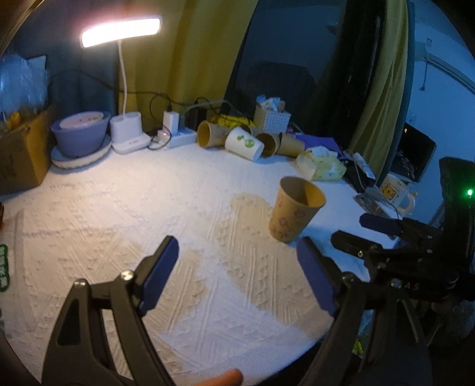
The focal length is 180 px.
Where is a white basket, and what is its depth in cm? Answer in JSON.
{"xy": [269, 121], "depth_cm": 54.1}
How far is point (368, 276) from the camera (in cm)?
22.4
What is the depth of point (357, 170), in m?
0.495
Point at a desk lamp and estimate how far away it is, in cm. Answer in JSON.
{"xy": [127, 136], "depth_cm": 39.0}
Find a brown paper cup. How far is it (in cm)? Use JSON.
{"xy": [289, 220], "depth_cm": 23.3}
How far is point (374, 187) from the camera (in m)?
0.499
